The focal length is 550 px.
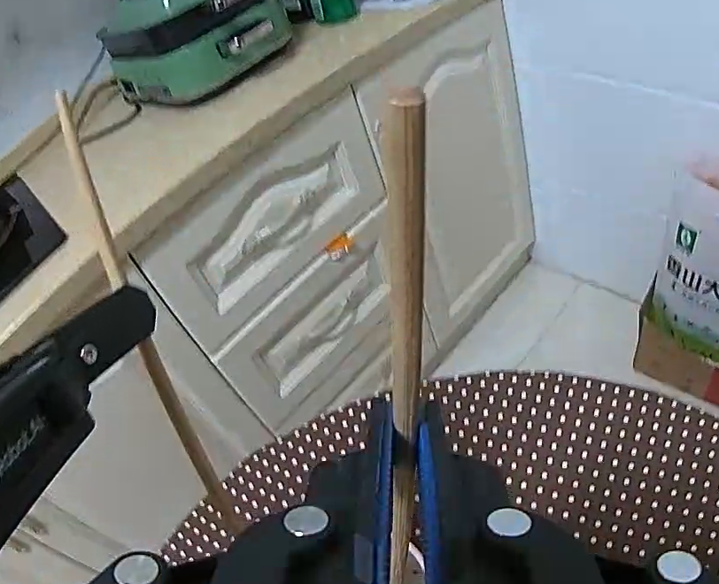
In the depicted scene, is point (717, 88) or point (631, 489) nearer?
point (631, 489)

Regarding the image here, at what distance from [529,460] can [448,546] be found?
0.32 meters

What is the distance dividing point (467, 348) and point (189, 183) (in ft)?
2.70

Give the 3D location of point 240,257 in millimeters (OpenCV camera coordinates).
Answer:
(-166, -47, 750)

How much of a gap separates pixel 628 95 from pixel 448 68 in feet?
1.08

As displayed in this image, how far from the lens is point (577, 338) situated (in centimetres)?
120.0

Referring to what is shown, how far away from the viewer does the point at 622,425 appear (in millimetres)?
354

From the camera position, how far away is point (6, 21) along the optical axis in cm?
80.0

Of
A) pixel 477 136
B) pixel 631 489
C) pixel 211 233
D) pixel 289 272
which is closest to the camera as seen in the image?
pixel 631 489

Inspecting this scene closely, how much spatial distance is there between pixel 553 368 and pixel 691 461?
0.88 m

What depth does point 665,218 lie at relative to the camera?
0.97 metres

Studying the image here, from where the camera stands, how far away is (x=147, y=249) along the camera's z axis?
64.0 cm

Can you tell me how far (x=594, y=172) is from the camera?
1.03 m

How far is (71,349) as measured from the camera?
0.439ft

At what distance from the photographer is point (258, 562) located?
67 millimetres

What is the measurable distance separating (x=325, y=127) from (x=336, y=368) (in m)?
0.43

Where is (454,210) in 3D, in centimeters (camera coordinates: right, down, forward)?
(18.5, -16.0, 105.1)

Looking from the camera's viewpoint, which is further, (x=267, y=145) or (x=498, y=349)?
(x=498, y=349)

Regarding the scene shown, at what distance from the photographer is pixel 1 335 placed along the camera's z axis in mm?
532

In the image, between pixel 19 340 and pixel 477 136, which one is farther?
pixel 477 136

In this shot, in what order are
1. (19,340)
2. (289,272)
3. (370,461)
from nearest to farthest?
(370,461)
(19,340)
(289,272)

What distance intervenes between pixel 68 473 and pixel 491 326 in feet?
3.22

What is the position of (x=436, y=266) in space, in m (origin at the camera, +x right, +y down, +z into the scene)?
(0.153, -0.050, 1.082)
